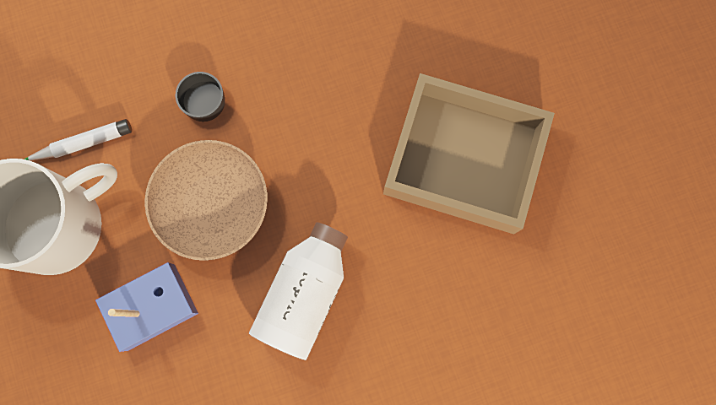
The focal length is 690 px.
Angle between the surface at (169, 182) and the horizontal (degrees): 41
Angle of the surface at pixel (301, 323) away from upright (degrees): 64
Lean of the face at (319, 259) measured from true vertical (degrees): 58
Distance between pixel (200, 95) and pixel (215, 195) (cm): 9.5
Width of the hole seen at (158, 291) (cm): 0.8
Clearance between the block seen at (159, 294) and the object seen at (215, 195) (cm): 1.1
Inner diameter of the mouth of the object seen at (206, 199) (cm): 9.9
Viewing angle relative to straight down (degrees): 10
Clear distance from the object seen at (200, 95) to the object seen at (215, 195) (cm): 2.6
